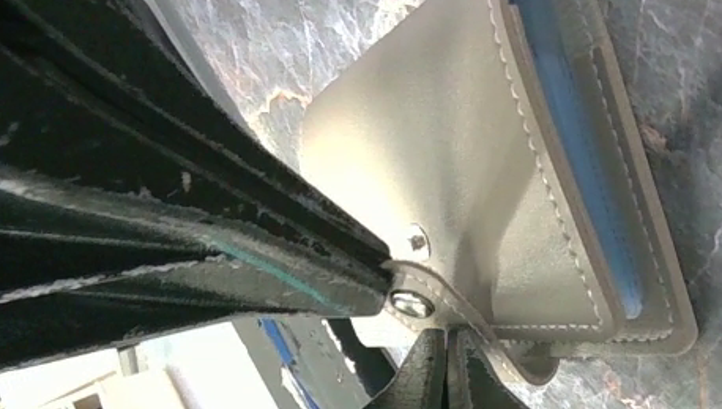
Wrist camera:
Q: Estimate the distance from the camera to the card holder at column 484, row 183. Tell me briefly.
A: Around 121 mm.
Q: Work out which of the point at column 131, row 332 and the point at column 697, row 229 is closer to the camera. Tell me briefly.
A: The point at column 697, row 229.
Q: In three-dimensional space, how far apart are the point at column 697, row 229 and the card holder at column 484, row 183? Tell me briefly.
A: Around 38 mm, point to point.
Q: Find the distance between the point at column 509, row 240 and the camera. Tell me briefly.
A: Depth: 120 mm.
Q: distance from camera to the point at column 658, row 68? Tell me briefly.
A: That's 111 mm.
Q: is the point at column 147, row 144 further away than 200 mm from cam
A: no
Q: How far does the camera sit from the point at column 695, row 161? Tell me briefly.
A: It's about 109 mm away.
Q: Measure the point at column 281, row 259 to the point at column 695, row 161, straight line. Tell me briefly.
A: Straight line: 71 mm.
